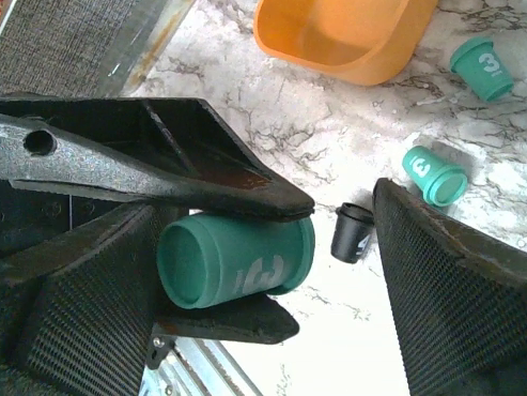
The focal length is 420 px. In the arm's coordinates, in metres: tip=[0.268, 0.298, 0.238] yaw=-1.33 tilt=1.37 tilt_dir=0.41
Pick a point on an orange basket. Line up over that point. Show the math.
Orange basket: at (346, 24)
Where the gripper would land: (265, 192)
Gap right in the picture ≈ -0.066 m, ignoring height (the point only appears right of the landing spot because of the viewpoint)
Gap up in the picture ≈ 0.242 m
Picture right, in the arm's axes = (cos(yaw), sin(yaw)) = (cos(-1.33), sin(-1.33)) = (0.238, -0.971)
Picture up, in the arm's axes = (-sin(yaw), cos(yaw)) = (0.971, 0.238)
Move = gap right × picture right + gap up × picture up = -0.066 × (0.238, -0.971) + 0.242 × (0.971, 0.238) = (0.219, 0.122) m
Target = tip + move = (0.268, 0.298) + (0.219, 0.122) = (0.487, 0.420) m
Distance to move = √(0.219² + 0.122²) = 0.251 m
Lined up before the move (within 0.02 m)? 0.251 ≥ 0.02, so no
